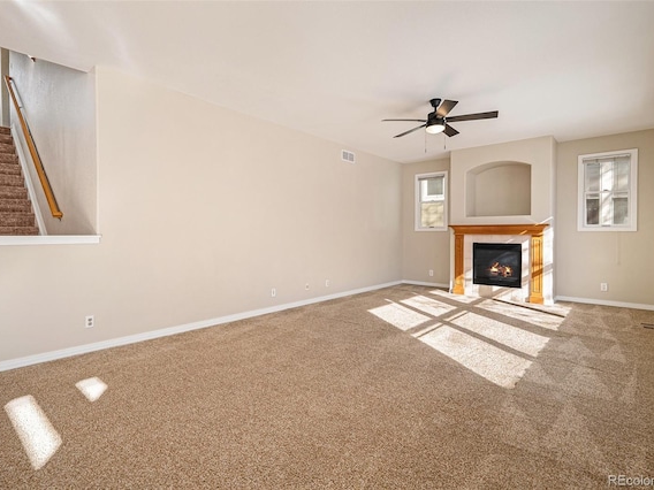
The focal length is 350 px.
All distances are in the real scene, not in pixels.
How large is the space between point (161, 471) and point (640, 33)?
464cm

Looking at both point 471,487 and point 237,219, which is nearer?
point 471,487

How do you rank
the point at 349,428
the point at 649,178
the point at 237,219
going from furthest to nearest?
the point at 649,178 > the point at 237,219 > the point at 349,428

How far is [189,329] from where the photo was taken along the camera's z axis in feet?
13.5

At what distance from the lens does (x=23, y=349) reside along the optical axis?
2.98 metres

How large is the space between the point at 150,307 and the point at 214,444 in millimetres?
2390

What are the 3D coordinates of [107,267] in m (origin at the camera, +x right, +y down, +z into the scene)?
(-2.25, 0.23, 3.48)

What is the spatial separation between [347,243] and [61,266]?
448 cm

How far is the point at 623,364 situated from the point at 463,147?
4.53m

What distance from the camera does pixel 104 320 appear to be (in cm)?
346

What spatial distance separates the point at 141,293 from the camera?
147 inches

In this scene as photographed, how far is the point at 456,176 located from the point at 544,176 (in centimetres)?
146

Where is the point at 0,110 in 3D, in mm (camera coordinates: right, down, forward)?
(-6117, -2513, 6270)

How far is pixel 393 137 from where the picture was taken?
19.2 feet

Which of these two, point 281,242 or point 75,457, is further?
point 281,242

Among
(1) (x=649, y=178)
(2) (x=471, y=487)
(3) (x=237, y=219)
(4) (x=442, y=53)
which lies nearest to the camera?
(2) (x=471, y=487)

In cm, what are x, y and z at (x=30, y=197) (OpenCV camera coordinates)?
(-430, -69, 486)

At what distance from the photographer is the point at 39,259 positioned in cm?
306

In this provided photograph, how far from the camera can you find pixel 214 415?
7.14ft

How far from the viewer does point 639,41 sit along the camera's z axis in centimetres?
310

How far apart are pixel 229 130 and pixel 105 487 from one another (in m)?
4.01

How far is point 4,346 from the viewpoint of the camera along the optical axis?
2.88 m

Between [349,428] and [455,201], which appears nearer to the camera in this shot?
[349,428]
